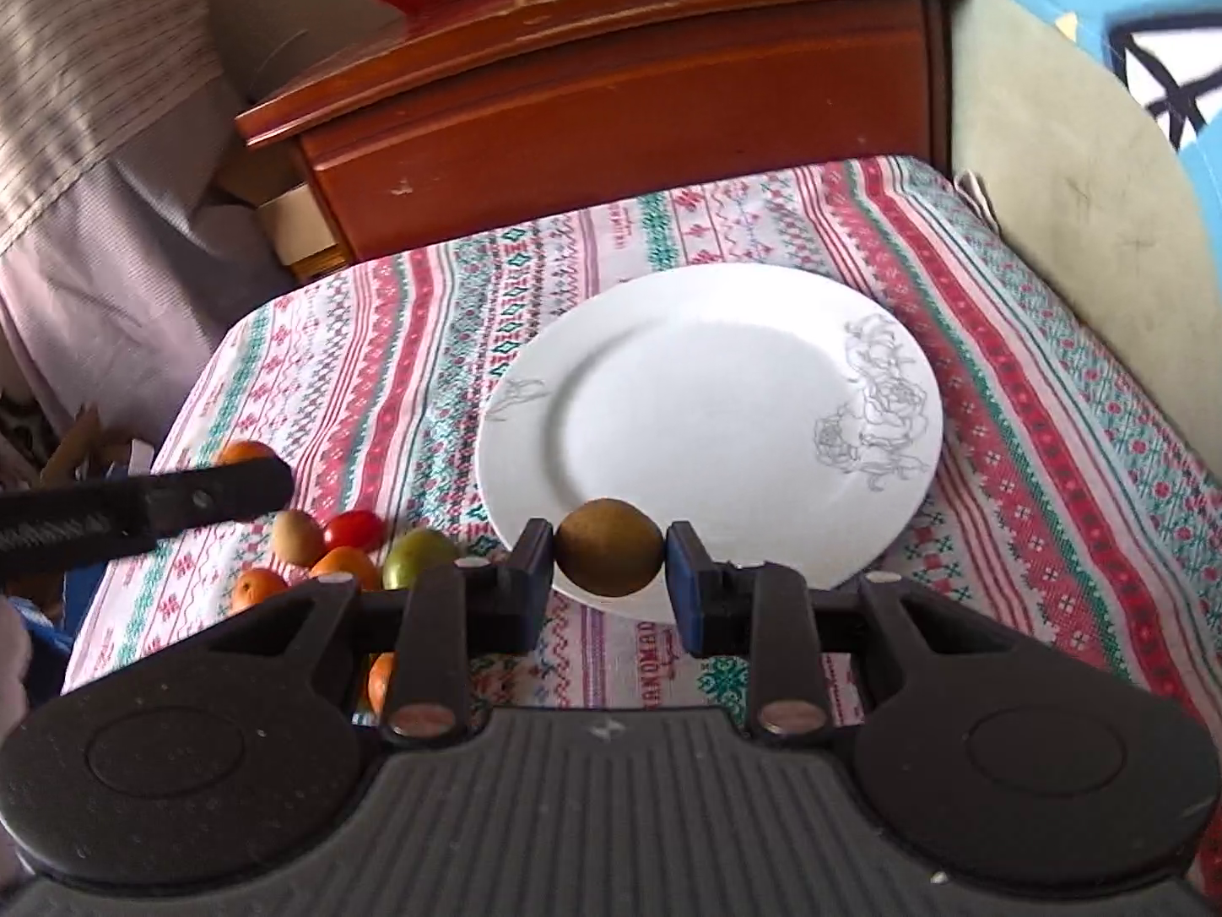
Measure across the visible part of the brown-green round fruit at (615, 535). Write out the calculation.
True size ~ 2.2 cm
Endpoints: (588, 590), (631, 505)
Apparent size = sqrt((631 - 588)**2 + (590 - 505)**2) = 95 px
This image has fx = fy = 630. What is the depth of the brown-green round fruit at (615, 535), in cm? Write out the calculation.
Distance = focal length * true size / apparent size = 630 * 2.2 / 95 = 14.6 cm
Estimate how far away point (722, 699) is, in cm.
18.8
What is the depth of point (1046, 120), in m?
0.255
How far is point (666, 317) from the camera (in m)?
0.329
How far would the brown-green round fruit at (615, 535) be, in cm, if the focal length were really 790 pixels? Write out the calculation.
Distance = focal length * true size / apparent size = 790 * 2.2 / 95 = 18.3 cm
